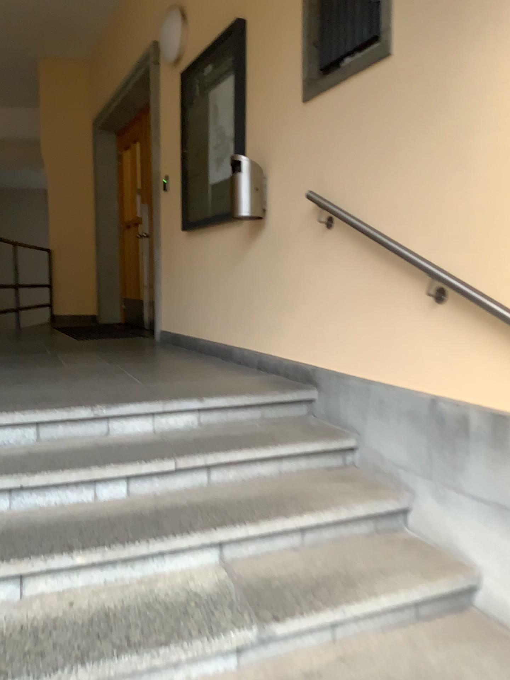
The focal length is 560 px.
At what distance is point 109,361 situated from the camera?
352 cm

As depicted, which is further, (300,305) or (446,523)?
(300,305)

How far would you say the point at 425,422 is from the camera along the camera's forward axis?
201cm

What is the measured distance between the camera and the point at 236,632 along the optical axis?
1.50 meters

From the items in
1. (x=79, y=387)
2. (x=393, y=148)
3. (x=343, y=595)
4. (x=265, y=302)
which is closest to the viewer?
(x=343, y=595)

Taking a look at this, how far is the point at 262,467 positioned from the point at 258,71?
2239 millimetres

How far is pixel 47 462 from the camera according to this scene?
2.02 meters

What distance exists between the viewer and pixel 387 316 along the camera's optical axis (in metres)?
2.24

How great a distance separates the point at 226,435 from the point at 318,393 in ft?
1.70

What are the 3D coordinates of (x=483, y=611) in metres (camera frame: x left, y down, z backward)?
(-0.73, 0.89, -1.79)

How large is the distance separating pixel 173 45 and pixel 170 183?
1099 mm

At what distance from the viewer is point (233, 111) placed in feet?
11.3

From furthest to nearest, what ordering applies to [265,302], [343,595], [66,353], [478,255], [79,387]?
[66,353], [265,302], [79,387], [478,255], [343,595]

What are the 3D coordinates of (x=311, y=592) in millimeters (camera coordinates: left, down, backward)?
(-172, 788, -1706)

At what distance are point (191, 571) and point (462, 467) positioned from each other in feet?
3.10

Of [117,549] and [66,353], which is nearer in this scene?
[117,549]

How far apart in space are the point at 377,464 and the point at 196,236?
2.44 meters

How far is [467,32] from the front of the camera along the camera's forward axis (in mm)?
1831

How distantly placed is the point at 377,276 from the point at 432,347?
42 centimetres

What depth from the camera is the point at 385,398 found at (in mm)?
2197

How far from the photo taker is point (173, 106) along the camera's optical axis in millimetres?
4625

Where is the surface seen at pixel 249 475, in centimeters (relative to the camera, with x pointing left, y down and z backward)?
(2, 55, -218)
